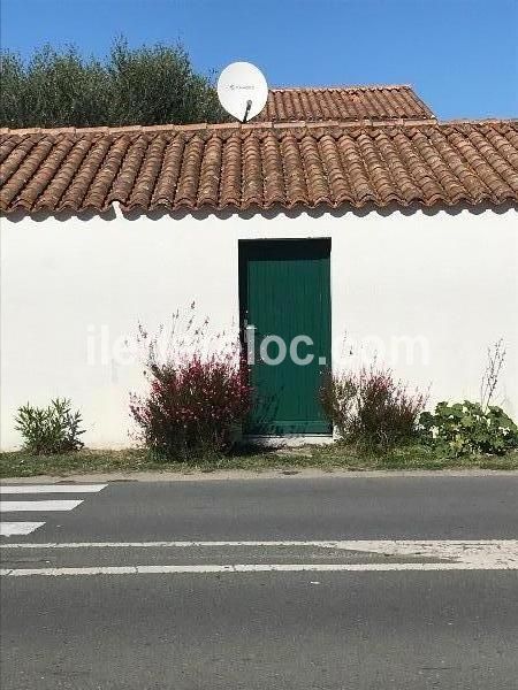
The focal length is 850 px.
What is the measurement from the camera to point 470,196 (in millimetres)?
11102

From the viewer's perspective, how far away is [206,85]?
25.5 m

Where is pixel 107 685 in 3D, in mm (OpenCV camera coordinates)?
(-726, 1636, 4078)

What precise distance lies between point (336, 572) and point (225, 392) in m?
4.69

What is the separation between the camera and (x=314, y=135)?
13.9 m

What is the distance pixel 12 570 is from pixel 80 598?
846 mm

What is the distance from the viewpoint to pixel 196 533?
6926mm

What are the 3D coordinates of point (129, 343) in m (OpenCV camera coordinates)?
(-1.73, -0.02, 11.34)

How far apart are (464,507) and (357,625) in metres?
3.15

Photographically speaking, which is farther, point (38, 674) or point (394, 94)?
point (394, 94)

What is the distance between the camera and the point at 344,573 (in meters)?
5.77

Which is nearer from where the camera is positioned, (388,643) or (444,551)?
(388,643)

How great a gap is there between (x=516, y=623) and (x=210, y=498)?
398 centimetres

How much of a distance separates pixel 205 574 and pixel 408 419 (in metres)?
5.53

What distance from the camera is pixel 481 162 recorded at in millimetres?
12141

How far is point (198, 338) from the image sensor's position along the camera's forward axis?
37.1 ft

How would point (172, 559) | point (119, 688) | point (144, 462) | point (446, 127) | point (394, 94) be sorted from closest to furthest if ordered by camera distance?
point (119, 688) < point (172, 559) < point (144, 462) < point (446, 127) < point (394, 94)

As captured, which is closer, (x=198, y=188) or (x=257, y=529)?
(x=257, y=529)

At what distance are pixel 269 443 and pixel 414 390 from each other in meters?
2.06

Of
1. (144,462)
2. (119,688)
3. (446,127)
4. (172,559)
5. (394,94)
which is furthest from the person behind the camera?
(394,94)

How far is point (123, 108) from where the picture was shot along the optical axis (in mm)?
23797

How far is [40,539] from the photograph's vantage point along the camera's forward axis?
6.80 meters

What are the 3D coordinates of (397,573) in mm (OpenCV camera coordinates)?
(939, 1547, 5758)
